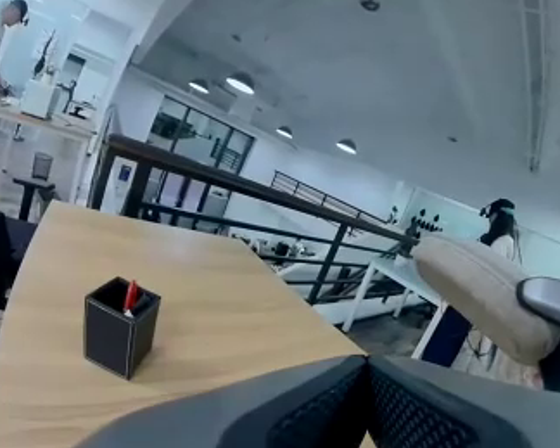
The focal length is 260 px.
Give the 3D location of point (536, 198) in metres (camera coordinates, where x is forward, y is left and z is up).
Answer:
(3.416, -4.875, 0.550)

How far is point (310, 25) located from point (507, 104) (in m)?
3.33

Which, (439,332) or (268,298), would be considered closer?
(268,298)

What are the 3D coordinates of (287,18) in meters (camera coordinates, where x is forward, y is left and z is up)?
(3.647, 0.094, 3.261)

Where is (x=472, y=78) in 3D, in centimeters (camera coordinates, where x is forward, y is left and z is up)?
(270.1, -255.2, 214.5)

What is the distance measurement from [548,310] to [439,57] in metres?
4.05

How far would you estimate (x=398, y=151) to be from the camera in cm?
554.6

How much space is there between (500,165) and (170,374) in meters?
5.99

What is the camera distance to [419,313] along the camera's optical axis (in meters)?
3.33

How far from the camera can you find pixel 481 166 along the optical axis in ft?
13.94

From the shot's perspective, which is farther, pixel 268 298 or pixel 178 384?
pixel 268 298

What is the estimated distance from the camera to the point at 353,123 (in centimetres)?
633.6

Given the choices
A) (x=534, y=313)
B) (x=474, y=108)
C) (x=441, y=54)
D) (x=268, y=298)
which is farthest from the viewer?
(x=474, y=108)

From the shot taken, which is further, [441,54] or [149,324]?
[441,54]

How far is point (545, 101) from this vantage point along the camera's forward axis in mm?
1916

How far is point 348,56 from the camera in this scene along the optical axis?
3908 mm

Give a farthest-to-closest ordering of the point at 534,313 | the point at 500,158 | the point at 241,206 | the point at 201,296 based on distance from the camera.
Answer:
the point at 241,206, the point at 500,158, the point at 201,296, the point at 534,313

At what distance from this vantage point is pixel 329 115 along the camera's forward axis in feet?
22.36

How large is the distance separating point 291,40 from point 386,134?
3094mm

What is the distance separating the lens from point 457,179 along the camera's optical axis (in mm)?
4593

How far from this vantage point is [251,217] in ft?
26.27

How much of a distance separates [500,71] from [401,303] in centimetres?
341.6

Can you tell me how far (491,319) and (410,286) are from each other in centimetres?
191.7
